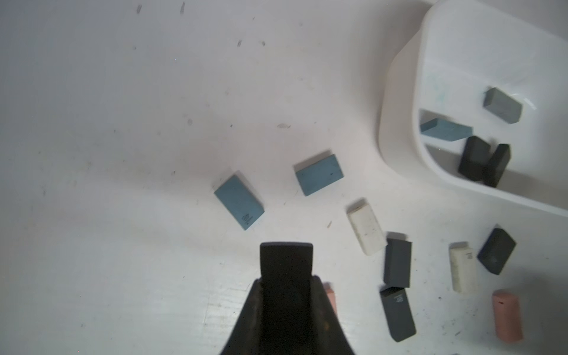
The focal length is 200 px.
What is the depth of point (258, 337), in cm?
7.2
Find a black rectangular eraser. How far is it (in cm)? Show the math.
Position in the image: (393, 296)
Endpoints: (385, 316), (410, 310)
Span in pixels = √((410 - 385)² + (316 - 310)²) = 26 px
Physical span ≈ 2.6 cm
Depth = focal length × physical span / span in pixels = 200 × 2.6 / 26 = 20.0 cm
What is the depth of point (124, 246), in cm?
17.4
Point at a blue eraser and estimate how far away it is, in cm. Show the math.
Position in the image: (235, 196)
Endpoints: (224, 183), (255, 220)
Span in pixels = √((255 - 224)² + (220 - 183)²) = 48 px
Physical span ≈ 4.3 cm
Depth = focal length × physical span / span in pixels = 200 × 4.3 / 48 = 17.9 cm
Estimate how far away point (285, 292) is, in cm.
8.9
